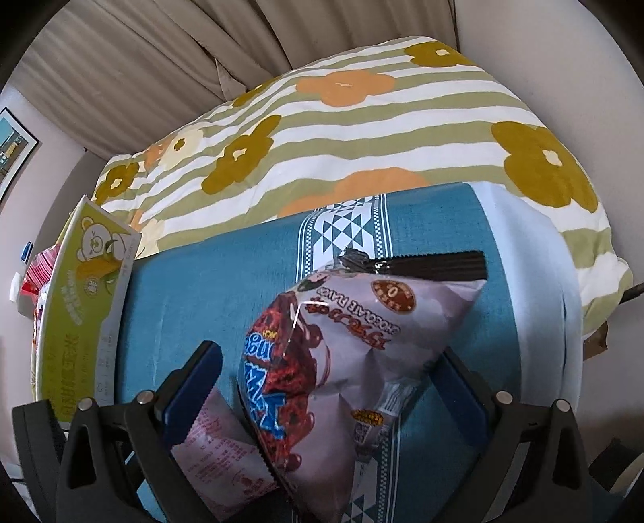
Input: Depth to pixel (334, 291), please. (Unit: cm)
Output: 8.6 cm
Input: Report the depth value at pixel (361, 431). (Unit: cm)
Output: 8.7 cm
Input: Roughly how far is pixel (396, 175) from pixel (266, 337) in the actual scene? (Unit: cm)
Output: 38.1 cm
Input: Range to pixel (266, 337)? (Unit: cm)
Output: 9.4 cm
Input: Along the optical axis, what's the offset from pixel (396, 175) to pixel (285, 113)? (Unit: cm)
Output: 15.9 cm
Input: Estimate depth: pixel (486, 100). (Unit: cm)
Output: 38.2 cm
